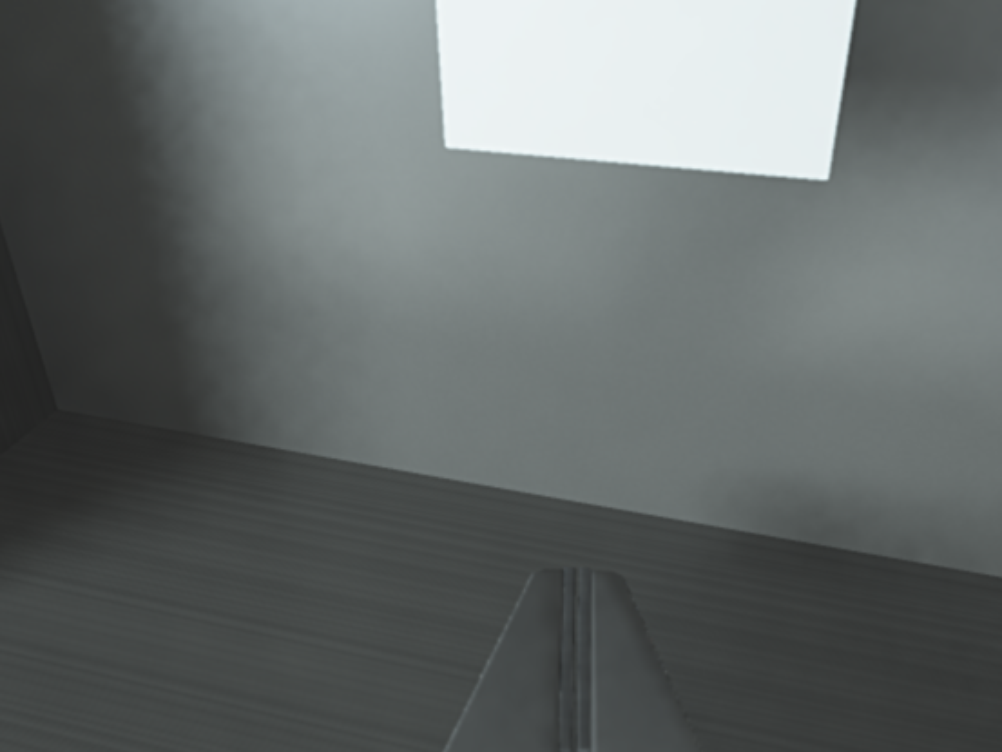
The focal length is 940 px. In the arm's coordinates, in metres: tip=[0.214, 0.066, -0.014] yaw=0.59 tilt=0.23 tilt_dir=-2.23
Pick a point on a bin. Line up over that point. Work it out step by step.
Bin: pixel (558, 370)
Spot straight below the gripper: (619, 450)
Error right in the picture ~ -0.011 m
Error up in the picture ~ 0.014 m
Picture right, in the arm's axes = (cos(yaw), sin(yaw)) = (cos(0.59), sin(0.59)) = (0.831, 0.556)
Picture up, in the arm's axes = (-sin(yaw), cos(yaw)) = (-0.556, 0.831)
Move = error right * picture right + error up * picture up = -0.011 * (0.831, 0.556) + 0.014 * (-0.556, 0.831) = (-0.017, 0.006) m
Target = tip + move = (0.214, 0.066) + (-0.017, 0.006) = (0.197, 0.072) m
Length of the move = sqrt((-0.017)**2 + 0.006**2) = 0.018 m
Already lined up (within 0.02 m)? 0.018 < 0.02, so yes
